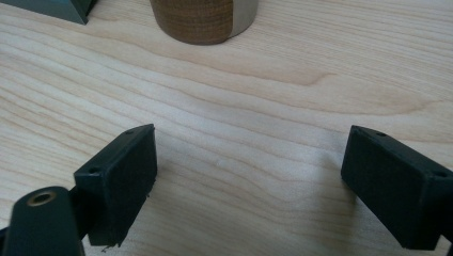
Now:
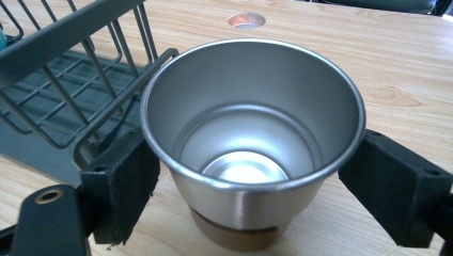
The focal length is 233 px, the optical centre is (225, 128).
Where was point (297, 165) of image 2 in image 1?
out of view
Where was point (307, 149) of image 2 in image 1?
out of view
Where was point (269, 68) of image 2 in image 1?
out of view
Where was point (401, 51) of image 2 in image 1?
out of view
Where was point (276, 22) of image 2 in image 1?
out of view
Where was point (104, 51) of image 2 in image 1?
out of view
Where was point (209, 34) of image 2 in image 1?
out of view
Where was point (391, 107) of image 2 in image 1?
out of view
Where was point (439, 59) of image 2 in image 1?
out of view
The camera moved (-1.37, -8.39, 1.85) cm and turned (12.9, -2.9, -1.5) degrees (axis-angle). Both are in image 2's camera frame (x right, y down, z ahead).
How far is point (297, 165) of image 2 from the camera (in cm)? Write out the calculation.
Same point in image 1: out of view, so can't triangulate
Depth by eye ≈ 11.8 cm
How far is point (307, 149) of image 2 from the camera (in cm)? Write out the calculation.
Same point in image 1: out of view, so can't triangulate
Depth by eye ≈ 10.9 cm
